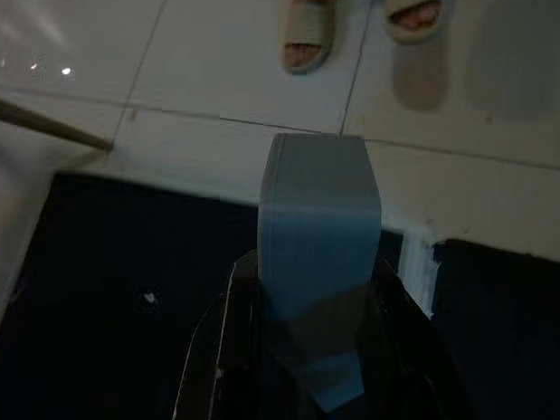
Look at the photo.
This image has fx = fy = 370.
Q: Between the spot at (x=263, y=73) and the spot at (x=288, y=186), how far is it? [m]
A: 0.857 meters
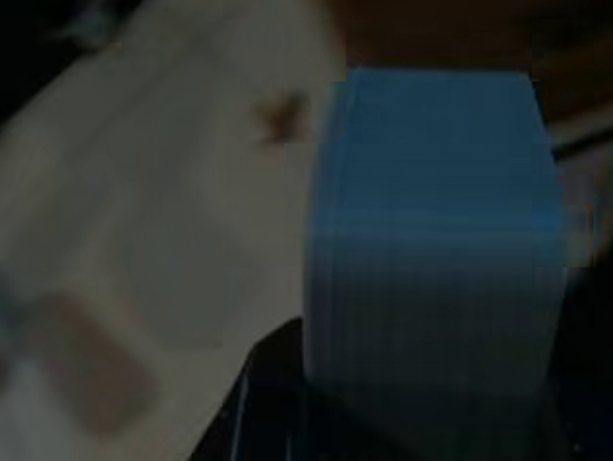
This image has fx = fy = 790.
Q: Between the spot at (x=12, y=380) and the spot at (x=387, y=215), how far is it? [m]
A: 1.123 meters
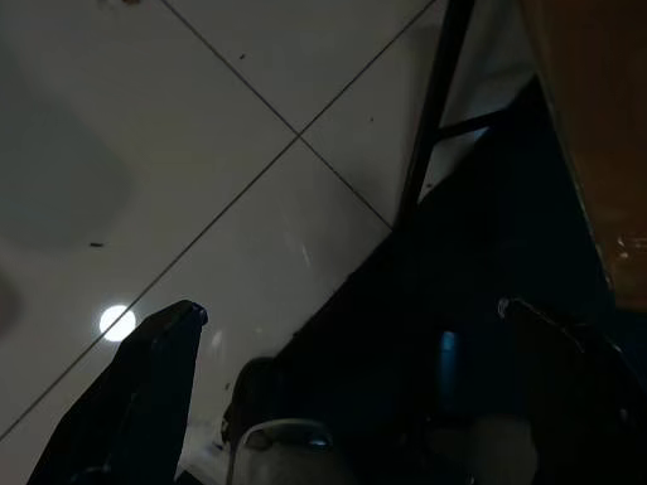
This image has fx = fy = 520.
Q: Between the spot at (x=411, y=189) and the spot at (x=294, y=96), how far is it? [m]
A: 0.202 meters
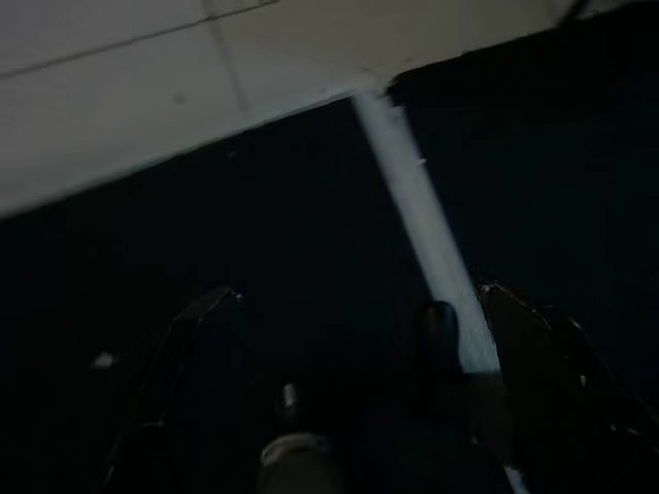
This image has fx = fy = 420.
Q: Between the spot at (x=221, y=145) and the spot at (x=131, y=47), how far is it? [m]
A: 0.223 meters
